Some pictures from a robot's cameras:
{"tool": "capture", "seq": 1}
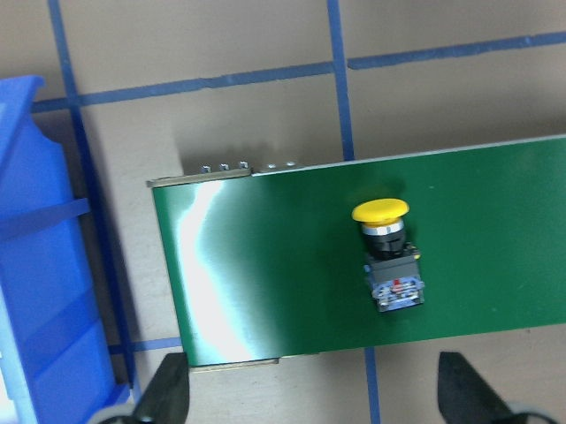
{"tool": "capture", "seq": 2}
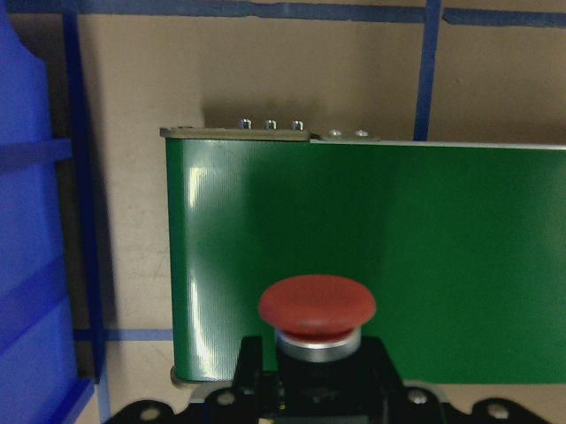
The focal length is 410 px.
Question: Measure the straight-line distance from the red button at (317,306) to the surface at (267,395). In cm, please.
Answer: 3.4cm.

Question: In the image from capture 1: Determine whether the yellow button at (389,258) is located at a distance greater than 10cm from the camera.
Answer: Yep.

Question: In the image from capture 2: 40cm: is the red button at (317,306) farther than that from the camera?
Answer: Nope.

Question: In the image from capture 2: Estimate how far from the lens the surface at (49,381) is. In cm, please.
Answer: 28.2cm.

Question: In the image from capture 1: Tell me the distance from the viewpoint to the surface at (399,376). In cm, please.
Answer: 41.5cm.

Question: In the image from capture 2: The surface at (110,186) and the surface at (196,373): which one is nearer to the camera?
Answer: The surface at (196,373).

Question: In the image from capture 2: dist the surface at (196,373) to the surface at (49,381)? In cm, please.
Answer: 11.3cm.

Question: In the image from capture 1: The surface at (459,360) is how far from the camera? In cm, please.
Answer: 13.5cm.

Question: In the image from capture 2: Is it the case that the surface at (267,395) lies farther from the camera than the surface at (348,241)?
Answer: Nope.

